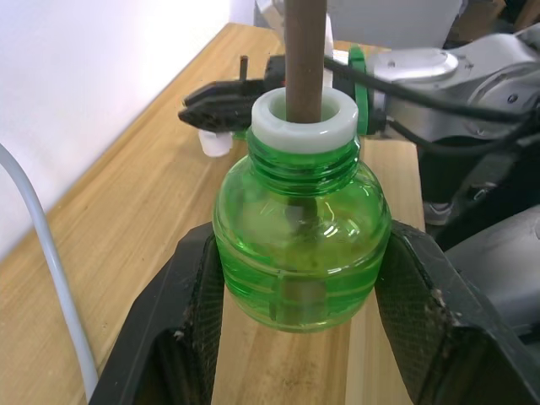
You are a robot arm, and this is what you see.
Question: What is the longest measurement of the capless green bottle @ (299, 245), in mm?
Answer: Somewhere around 59 mm.

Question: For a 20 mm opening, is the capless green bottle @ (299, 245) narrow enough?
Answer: no

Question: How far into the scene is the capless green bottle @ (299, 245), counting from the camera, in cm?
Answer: Roughly 7.0 cm from the viewpoint.

